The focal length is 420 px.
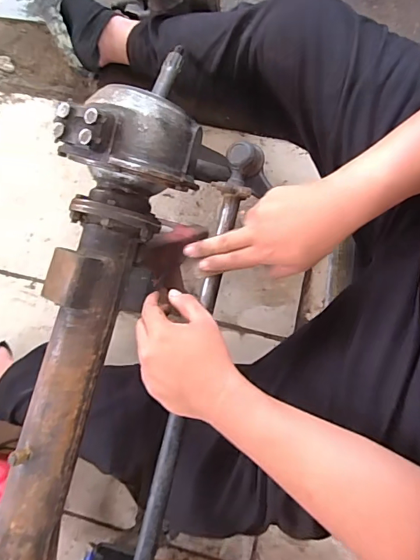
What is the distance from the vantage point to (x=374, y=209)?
42.2 centimetres

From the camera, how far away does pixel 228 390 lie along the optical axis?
468mm

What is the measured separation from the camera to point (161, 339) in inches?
18.96

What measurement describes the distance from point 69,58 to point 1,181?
0.984ft

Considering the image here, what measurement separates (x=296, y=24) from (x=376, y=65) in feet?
0.45

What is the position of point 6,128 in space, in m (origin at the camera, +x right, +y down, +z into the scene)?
(-0.446, -0.345, 0.863)

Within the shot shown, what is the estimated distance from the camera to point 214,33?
2.028 feet

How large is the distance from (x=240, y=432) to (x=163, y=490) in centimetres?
12.3

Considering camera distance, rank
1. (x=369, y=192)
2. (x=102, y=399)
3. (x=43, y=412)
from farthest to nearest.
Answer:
1. (x=102, y=399)
2. (x=43, y=412)
3. (x=369, y=192)

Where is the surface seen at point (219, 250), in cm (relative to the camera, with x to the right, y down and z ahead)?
(1.2, -4.5, 49.5)

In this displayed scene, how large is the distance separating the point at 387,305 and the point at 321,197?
16.6 cm

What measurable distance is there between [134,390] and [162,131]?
1.316ft

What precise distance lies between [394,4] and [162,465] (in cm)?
92.9

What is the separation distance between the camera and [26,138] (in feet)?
2.84

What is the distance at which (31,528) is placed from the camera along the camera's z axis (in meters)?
0.54

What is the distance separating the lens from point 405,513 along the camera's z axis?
422mm

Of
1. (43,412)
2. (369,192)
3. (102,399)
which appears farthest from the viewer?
(102,399)

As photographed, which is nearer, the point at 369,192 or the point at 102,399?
the point at 369,192

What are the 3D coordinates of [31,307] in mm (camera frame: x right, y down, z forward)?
(-362, 35, 878)

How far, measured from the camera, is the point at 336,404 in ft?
1.62

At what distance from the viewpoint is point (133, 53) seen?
2.404 feet

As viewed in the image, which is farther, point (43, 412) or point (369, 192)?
point (43, 412)
